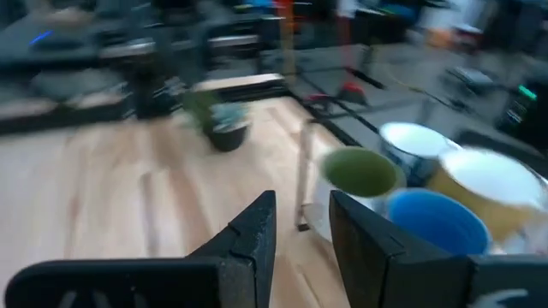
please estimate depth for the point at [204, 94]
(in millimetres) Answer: 527 mm
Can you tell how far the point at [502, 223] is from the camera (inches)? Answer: 10.4 in
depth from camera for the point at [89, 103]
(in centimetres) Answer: 66.8 cm
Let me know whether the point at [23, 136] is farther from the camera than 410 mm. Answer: yep
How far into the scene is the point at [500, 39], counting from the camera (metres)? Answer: 2.627 m
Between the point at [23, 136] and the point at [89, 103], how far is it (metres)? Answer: 0.148 m
